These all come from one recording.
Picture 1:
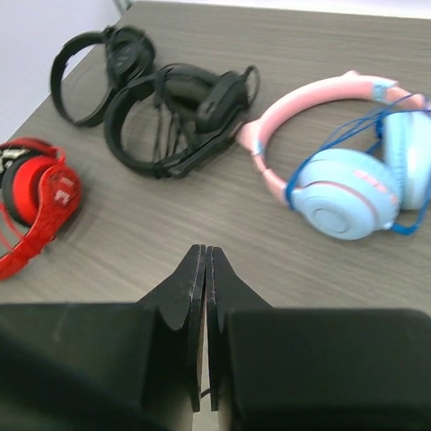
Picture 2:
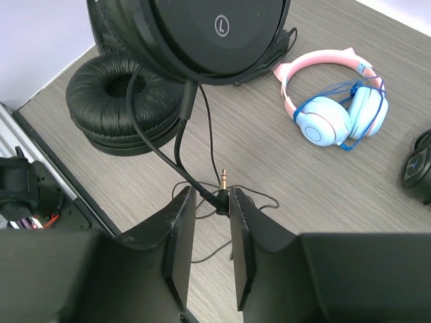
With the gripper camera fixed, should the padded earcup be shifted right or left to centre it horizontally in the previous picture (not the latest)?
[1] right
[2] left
2

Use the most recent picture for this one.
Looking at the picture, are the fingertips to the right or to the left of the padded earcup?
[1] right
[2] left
1

